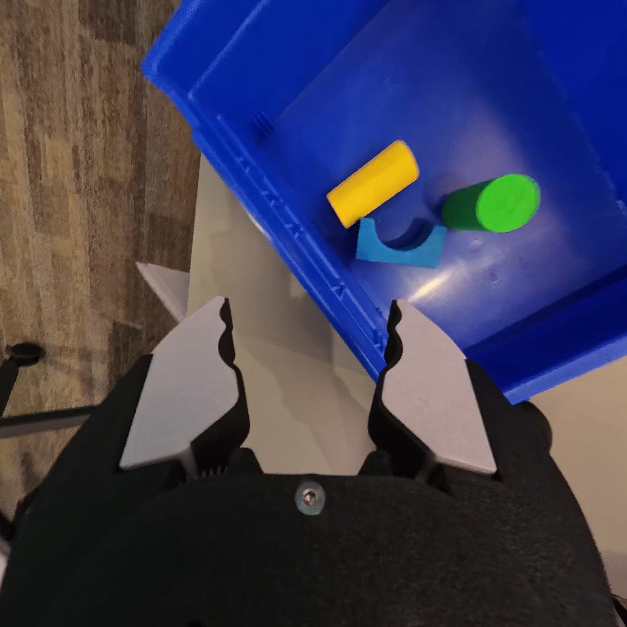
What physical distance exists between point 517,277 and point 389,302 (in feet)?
0.338

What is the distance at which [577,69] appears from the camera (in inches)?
6.44

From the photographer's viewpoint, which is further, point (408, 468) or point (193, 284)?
point (193, 284)

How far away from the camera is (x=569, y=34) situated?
0.512 ft

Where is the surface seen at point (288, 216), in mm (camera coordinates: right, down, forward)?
(-16, -63, 172)

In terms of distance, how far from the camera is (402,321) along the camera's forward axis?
0.107 meters

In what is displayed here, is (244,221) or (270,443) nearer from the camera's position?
(244,221)

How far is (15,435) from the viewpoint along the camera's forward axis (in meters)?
0.858

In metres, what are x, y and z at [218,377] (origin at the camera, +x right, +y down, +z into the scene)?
(-0.029, 0.019, 0.079)

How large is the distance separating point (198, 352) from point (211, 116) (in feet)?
0.486

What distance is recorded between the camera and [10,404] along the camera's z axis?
1.438 m

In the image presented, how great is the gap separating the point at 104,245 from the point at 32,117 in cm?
49.1

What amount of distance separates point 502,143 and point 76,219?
1.415 meters

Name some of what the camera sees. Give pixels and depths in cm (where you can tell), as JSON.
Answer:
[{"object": "blue wooden arch block", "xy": [400, 246]}, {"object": "blue plastic bin", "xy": [237, 85], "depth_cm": 15.9}]

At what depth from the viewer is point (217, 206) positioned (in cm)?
23.7

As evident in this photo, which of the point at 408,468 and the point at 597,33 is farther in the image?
the point at 597,33

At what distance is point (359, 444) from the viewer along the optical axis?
288 mm

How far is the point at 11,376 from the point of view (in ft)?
3.686
